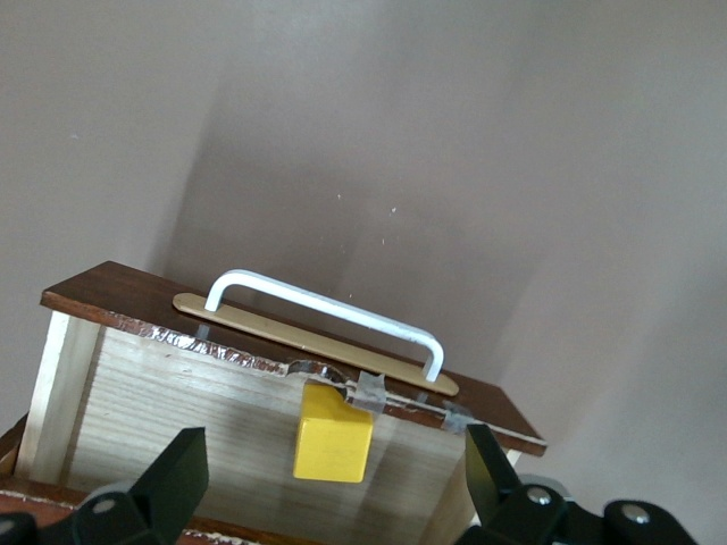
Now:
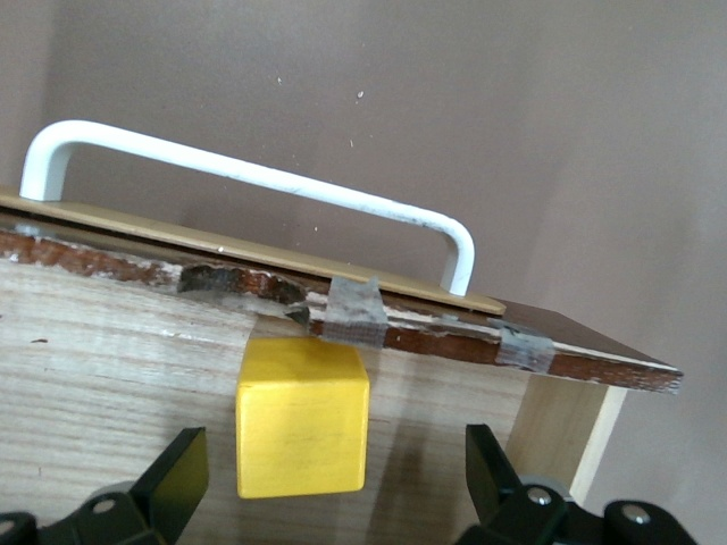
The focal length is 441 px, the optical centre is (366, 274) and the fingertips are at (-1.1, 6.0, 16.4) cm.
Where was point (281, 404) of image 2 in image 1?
[323, 431]
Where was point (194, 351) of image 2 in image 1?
[272, 387]
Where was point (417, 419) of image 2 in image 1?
[400, 443]
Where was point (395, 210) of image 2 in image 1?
[400, 332]
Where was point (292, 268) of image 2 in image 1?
[340, 360]
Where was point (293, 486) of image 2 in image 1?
[323, 475]
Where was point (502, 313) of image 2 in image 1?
[455, 395]
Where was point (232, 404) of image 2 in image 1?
[288, 419]
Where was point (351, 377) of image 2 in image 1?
[363, 421]
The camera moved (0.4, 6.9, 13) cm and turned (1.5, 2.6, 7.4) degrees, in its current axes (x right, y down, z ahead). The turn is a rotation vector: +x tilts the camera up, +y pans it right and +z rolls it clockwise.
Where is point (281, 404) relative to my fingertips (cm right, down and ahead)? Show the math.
In image 1: (323, 431)
Lens distortion: small
Without the rotation = (323, 431) rotated by (-1.5, -2.6, -7.4) degrees = (324, 450)
Shift in y = 450 − 404 = 46 px
Pixels from centre = 450 − 274 = 176 px
Depth = (focal length × move down − pixels from centre × move ahead) / shift = (441 × 6.9 − 176 × 13) / 46 = (3042.9 − 2288) / 46 = 754.9 / 46 = 16.4 cm
Right of the camera = (x − centre x) × depth / focal length = (281 − 366) × 16.4 / 441 = -3.2 cm
Down from the camera = (y − centre y) × depth / focal length = (404 − 274) × 16.4 / 441 = 4.8 cm
Offset = (right, down, depth) − fingertips = (-3.2, 4.8, 16.4) − (-1.1, 6.0, 16.4) = (-2.1, -1.2, 0.0) cm
Would the fingertips close on that exact spot? maybe
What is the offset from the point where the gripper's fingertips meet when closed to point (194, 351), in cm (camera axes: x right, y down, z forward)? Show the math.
In image 1: (272, 387)
Lens distortion: small
Without the rotation = (272, 387) rotated by (-1.5, -2.6, -7.4) degrees = (267, 413)
Shift in x = 267 − 194 = 73 px
Pixels from centre = 267 − 366 = -99 px
Depth = (focal length × move right − pixels from centre × move ahead) / shift = (441 × 0.4 − (-99) × 13) / 73 = (176.4 − (-1287)) / 73 = 1463.4 / 73 = 20.0 cm
Right of the camera = (x − centre x) × depth / focal length = (194 − 366) × 20.0 / 441 = -7.8 cm
Down from the camera = (y − centre y) × depth / focal length = (351 − 274) × 20.0 / 441 = 3.5 cm
Offset = (right, down, depth) − fingertips = (-7.8, 3.5, 20.0) − (-1.1, 6.0, 16.4) = (-6.7, -2.5, 3.6) cm
Would the fingertips close on that exact spot? no
